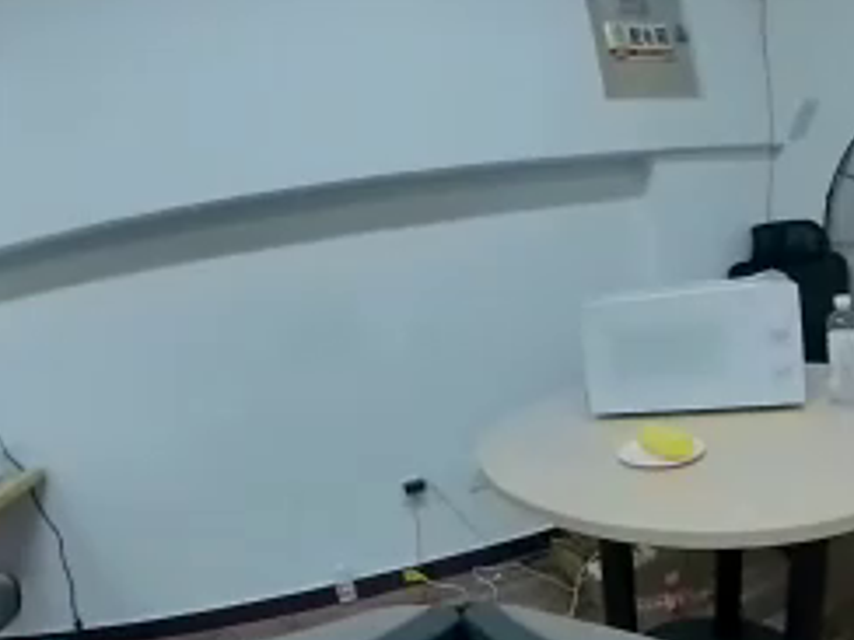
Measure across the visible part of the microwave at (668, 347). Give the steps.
Actual size ≈ 44.3 cm
Endpoints: (587, 353), (800, 339)
Apparent size = √((800 − 587)² + (353 − 339)²) = 213 px
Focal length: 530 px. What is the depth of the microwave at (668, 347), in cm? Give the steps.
Depth = focal length × actual size ÷ apparent size = 530 × 44.3 ÷ 213 = 110.2 cm
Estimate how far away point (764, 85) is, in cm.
194.5
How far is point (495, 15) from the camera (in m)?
1.67
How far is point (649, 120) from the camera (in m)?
1.83
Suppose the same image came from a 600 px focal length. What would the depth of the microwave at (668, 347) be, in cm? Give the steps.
Depth = focal length × actual size ÷ apparent size = 600 × 44.3 ÷ 213 = 124.8 cm
